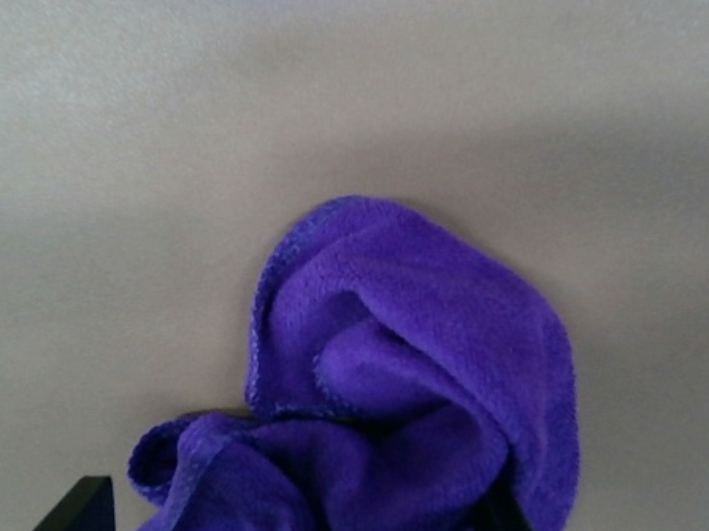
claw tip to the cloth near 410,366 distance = 1.9 inches
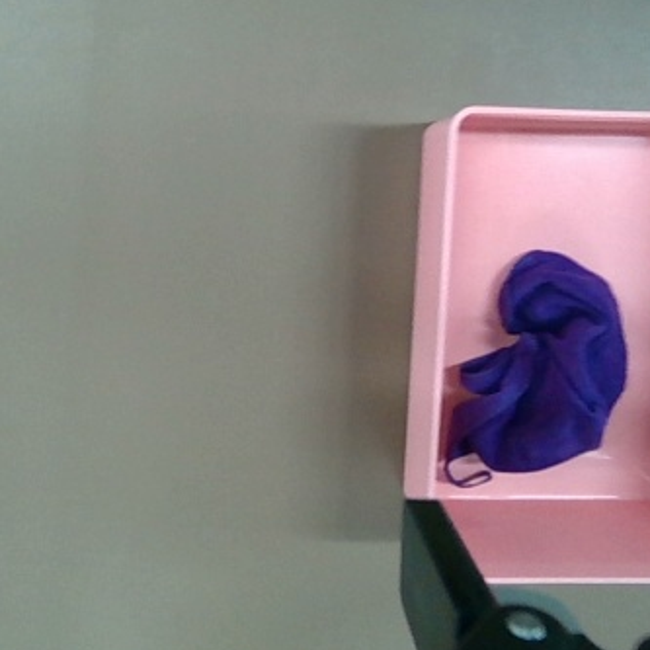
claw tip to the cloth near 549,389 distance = 17.6 inches
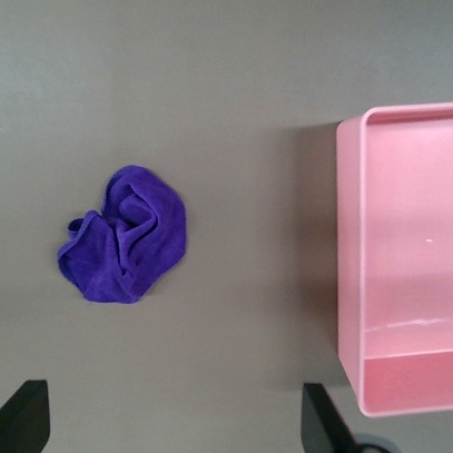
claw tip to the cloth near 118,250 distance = 13.0 inches
